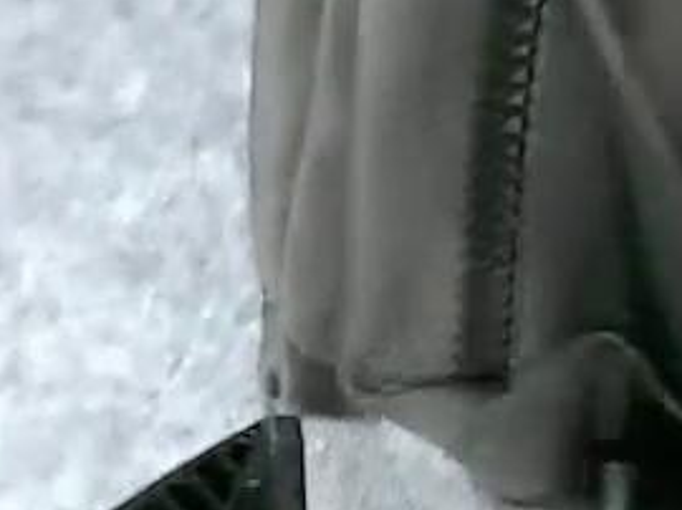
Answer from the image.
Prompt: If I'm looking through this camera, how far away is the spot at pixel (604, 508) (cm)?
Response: The depth of the spot at pixel (604, 508) is 12.0cm.

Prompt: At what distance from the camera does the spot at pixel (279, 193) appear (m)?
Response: The depth of the spot at pixel (279, 193) is 0.123m.

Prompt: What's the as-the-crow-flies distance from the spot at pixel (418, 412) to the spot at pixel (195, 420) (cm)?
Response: A string stretched from the spot at pixel (418, 412) to the spot at pixel (195, 420) would measure 3.3cm.

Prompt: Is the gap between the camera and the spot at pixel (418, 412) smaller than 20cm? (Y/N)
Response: Y

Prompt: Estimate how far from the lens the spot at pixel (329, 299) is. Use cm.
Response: The spot at pixel (329, 299) has a depth from the camera of 12.5cm.

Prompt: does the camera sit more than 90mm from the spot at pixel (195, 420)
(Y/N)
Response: Y

